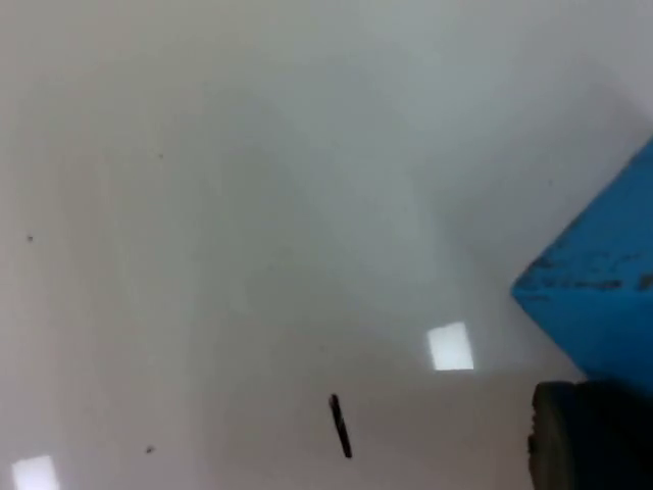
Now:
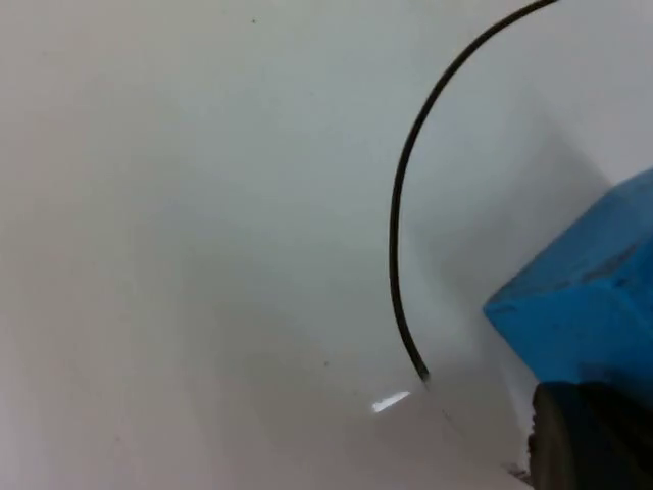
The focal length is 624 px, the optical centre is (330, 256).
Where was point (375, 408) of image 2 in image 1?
out of view
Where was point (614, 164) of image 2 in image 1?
out of view
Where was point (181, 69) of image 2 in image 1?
out of view
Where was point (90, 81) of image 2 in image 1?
out of view
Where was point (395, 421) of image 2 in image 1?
out of view
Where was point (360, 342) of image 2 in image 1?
out of view
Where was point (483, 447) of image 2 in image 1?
out of view
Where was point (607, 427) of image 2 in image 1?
on the gripper
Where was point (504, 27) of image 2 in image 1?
out of view
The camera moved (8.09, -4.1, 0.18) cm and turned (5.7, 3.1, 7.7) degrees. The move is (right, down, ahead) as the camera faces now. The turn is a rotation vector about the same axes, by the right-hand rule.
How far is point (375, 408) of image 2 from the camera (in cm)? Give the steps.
In image 1: out of view, so can't triangulate
Depth by eye ≈ 14.6 cm
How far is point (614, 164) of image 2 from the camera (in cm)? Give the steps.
In image 1: out of view, so can't triangulate
Depth by eye ≈ 16.7 cm
